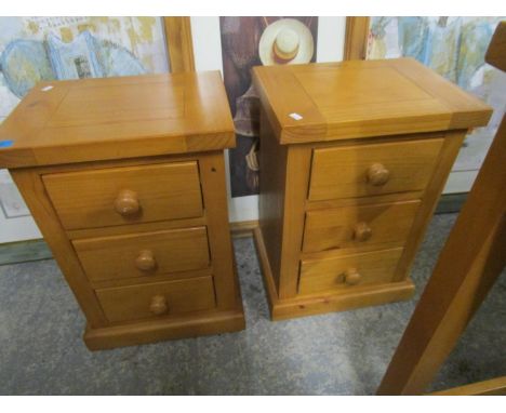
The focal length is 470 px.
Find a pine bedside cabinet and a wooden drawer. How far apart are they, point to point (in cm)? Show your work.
Pine bedside cabinet: at (350, 177), depth ≈ 100.1 cm
Wooden drawer: at (125, 195), depth ≈ 91.7 cm
Gap across the image ≈ 45.7 cm
Depth gap = 100.1 - 91.7 = 8.4 cm
Total distance = sqrt(gap across the image^2 + depth gap^2) = sqrt(45.7^2 + 8.4^2) = 46.5 cm
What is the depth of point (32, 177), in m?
0.890
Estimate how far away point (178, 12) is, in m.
1.099
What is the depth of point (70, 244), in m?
0.996
